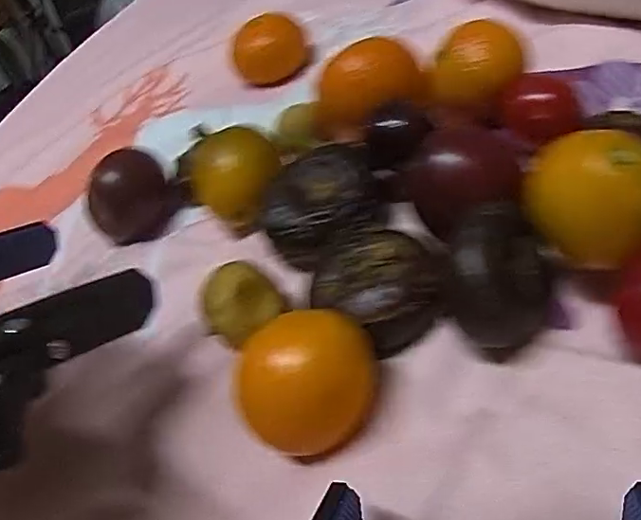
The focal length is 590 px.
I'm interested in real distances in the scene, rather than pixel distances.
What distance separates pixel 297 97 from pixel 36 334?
191 millimetres

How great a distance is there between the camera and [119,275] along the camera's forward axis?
16.7 cm

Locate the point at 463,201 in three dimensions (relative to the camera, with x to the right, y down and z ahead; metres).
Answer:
(0.040, -0.017, 0.163)

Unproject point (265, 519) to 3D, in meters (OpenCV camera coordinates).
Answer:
(-0.018, 0.067, 0.144)

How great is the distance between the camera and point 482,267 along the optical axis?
139 millimetres

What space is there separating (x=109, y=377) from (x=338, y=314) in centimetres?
10.5

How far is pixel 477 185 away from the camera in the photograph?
161 mm

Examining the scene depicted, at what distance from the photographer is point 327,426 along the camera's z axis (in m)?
0.140

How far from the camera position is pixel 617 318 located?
0.131 meters

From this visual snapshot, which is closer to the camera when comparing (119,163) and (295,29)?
(119,163)

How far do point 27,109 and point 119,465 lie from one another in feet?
1.321

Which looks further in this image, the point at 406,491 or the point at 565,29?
the point at 565,29

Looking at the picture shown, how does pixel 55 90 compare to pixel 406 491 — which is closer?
pixel 406 491

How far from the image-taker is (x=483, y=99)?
201mm

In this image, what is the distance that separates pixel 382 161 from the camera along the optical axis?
0.196 m

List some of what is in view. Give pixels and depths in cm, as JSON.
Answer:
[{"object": "orange-yellow fruit", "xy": [306, 381], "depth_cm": 13.8}]

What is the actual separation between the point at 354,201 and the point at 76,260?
15.3 cm

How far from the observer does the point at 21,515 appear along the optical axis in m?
0.180
